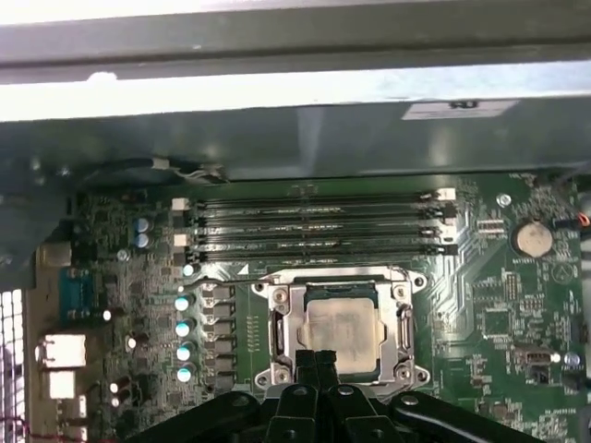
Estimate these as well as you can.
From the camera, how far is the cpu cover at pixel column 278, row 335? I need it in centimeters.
The cpu cover at pixel column 278, row 335 appears at a camera distance of 21.3 cm.
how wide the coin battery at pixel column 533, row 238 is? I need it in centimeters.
The coin battery at pixel column 533, row 238 is approximately 2.2 cm in width.
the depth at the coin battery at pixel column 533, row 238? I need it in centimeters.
The coin battery at pixel column 533, row 238 has a depth from the camera of 20.8 cm.
